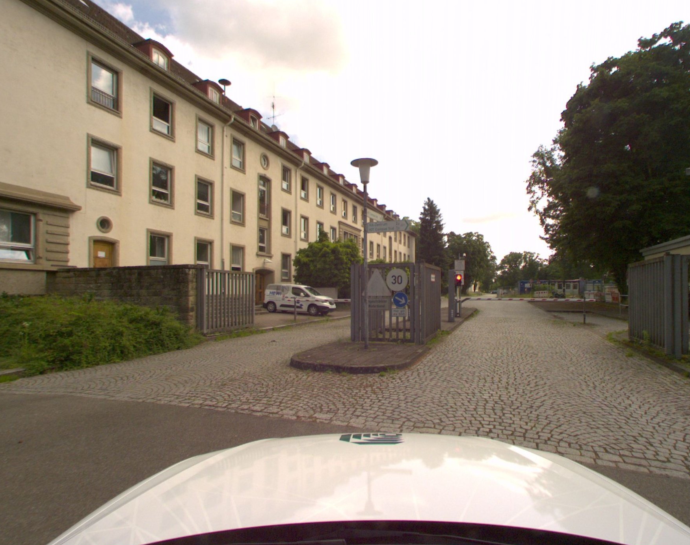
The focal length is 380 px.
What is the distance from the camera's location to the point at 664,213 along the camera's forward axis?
71.8ft

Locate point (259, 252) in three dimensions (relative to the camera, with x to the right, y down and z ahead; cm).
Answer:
(-594, -133, 2734)

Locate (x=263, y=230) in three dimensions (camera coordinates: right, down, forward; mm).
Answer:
(-6193, -3172, 30145)

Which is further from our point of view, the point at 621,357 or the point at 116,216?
the point at 116,216

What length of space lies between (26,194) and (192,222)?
7.93 meters

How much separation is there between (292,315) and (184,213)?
7.96m

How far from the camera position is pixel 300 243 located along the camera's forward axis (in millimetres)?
32787

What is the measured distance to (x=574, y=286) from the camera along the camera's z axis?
64284mm

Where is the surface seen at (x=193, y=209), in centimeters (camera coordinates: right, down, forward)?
(-836, -345, 2198)

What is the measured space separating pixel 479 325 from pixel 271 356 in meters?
9.45

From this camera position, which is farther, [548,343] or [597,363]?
[548,343]

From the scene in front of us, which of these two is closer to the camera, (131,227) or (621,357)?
(621,357)

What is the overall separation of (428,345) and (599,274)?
47540 mm

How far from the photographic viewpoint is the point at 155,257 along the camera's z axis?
20023 mm

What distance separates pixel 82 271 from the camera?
1460cm

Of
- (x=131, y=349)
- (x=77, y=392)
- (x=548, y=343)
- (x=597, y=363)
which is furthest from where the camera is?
(x=548, y=343)

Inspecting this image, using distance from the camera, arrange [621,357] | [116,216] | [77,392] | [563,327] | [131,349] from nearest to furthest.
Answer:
[77,392] → [621,357] → [131,349] → [563,327] → [116,216]

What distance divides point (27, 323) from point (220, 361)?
4.90 m

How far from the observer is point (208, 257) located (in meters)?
23.2

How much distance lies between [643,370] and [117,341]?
1179 centimetres

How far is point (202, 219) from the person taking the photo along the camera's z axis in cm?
2257

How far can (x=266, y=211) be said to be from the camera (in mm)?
28853

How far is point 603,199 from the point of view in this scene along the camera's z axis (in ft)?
72.5
